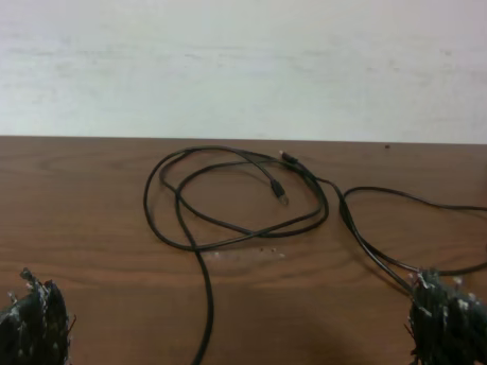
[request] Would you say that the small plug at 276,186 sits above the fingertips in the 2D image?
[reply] yes
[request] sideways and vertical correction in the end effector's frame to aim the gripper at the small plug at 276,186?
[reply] right: 58 millimeters, then down: 122 millimeters
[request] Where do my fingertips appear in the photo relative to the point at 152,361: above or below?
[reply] above
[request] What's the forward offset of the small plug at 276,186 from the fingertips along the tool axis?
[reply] ~362 millimeters
